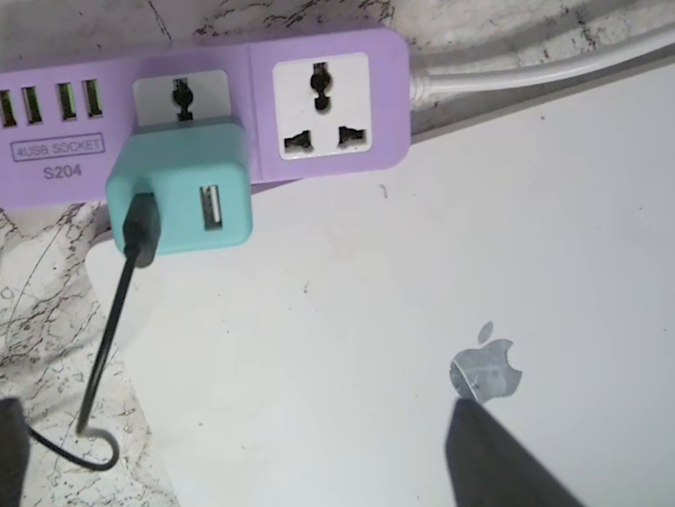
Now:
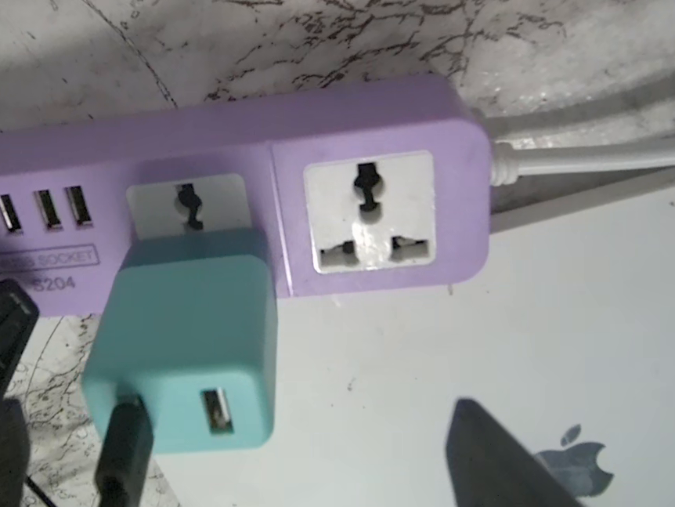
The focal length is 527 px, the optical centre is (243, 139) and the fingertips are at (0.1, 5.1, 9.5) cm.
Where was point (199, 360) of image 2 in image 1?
[198, 161]
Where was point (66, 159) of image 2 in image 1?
[84, 59]
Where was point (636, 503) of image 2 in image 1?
[544, 402]
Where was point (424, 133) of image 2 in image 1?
[362, 38]
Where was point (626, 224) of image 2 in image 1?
[509, 134]
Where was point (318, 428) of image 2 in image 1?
[278, 327]
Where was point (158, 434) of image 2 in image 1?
[164, 228]
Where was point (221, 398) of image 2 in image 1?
[215, 195]
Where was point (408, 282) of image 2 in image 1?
[351, 167]
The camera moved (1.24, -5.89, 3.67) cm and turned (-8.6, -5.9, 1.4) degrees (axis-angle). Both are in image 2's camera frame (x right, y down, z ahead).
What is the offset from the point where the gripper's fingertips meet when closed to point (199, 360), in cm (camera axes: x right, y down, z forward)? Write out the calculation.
Same point in image 1: (198, 161)
Lens distortion: small
Without the rotation = (198, 161) rotated by (8.6, 5.9, -1.4) degrees = (252, 82)
Shift in y = 82 - 360 = -278 px
Pixels from centre = 82 - 139 = -57 px
Depth = (focal length * move down - pixels from centre * move ahead) / shift = (527 * (-5.89) - (-57) * 3.67) / (-278) = (-3104.03 - (-209.19)) / (-278) = -2894.84 / (-278) = 10.4 cm
Right of the camera ≈ -0.9 cm
Down from the camera ≈ 4.1 cm
Offset = (right, down, depth) - fingertips = (-0.9, 4.1, 10.4) - (0.1, 5.1, 9.5) = (-1.0, -1.0, 0.9) cm
Between the fingers? maybe
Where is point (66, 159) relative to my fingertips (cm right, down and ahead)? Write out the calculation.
Same point in image 1: (84, 59)
Lens distortion: small
Without the rotation = (84, 59) rotated by (8.6, 5.9, -1.4) degrees = (135, -18)
Shift in y = -18 - 159 = -177 px
Pixels from centre = -18 - 139 = -157 px
Depth = (focal length * move down - pixels from centre * move ahead) / shift = (527 * (-5.89) - (-157) * 3.67) / (-177) = (-3104.03 - (-576.19)) / (-177) = -2527.84 / (-177) = 14.3 cm
Right of the camera = (x - centre x) * depth / focal length = (66 - 243) * 14.3 / 527 = -4.8 cm
Down from the camera = (y - centre y) * depth / focal length = (159 - 139) * 14.3 / 527 = 0.5 cm
Offset = (right, down, depth) - fingertips = (-4.8, 0.5, 14.3) - (0.1, 5.1, 9.5) = (-4.9, -4.6, 4.8) cm
Between the fingers? no
